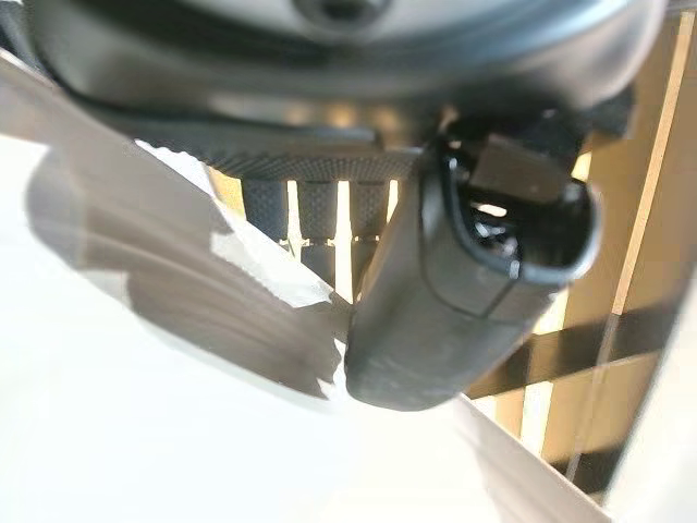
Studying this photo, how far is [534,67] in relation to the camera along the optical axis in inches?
1.74

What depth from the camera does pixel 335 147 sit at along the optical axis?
5.9cm

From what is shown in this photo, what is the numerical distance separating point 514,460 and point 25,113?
17.5 centimetres

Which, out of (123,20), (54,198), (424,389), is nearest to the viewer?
(123,20)

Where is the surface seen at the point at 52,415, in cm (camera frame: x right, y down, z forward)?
(-6.5, 3.0, 7.0)

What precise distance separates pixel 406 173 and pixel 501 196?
2.8 cm

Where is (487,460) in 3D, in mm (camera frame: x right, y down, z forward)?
(38, 57, 102)

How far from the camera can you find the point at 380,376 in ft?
0.23

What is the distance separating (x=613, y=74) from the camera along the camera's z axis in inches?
1.78

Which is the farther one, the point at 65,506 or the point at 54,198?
the point at 54,198

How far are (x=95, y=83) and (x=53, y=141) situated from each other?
0.06 meters

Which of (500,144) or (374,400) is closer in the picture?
(500,144)

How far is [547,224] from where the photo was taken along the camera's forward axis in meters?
0.05

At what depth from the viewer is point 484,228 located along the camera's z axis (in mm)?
51

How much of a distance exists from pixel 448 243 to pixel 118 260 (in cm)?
9.5

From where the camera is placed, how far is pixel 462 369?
0.06 metres

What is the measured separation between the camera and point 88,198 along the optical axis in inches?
3.76

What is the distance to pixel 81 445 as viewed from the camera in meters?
0.07

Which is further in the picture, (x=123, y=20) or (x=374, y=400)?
(x=374, y=400)

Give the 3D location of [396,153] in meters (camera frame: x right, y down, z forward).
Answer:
(0.006, -0.022, 0.061)

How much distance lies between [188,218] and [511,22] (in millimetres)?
90

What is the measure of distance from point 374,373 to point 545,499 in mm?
79

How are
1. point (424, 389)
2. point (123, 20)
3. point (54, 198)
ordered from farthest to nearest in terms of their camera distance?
1. point (54, 198)
2. point (424, 389)
3. point (123, 20)
